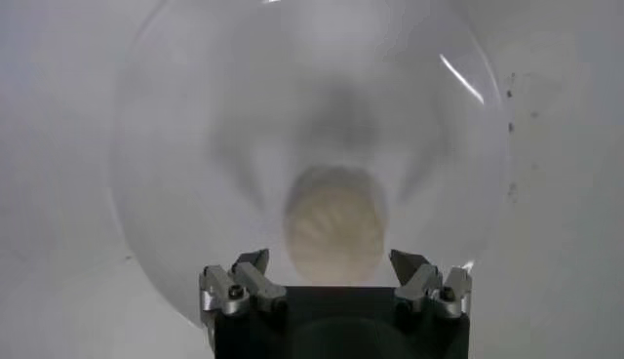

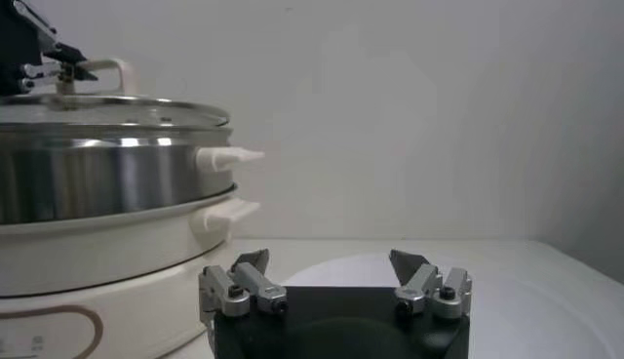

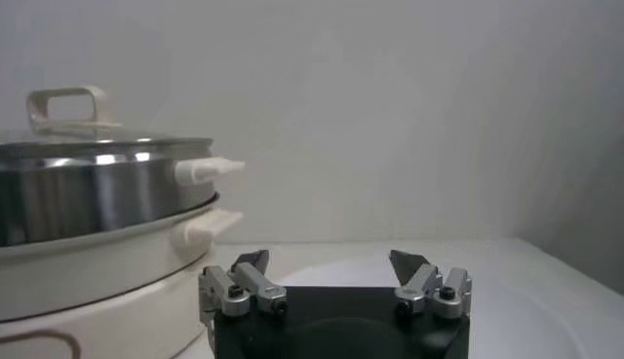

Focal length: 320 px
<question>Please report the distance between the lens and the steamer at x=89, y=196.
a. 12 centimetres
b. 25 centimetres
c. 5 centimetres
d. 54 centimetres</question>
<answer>b</answer>
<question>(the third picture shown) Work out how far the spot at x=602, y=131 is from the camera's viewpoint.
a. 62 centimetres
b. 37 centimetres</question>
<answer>a</answer>
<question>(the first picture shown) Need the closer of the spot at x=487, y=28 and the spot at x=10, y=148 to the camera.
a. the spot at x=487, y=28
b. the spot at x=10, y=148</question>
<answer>b</answer>
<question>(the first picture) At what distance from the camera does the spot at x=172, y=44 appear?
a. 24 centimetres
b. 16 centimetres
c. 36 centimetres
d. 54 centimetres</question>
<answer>a</answer>
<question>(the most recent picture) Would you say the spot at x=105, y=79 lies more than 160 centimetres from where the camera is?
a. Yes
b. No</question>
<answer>b</answer>
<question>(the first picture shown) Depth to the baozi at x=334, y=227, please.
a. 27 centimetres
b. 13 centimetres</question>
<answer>a</answer>
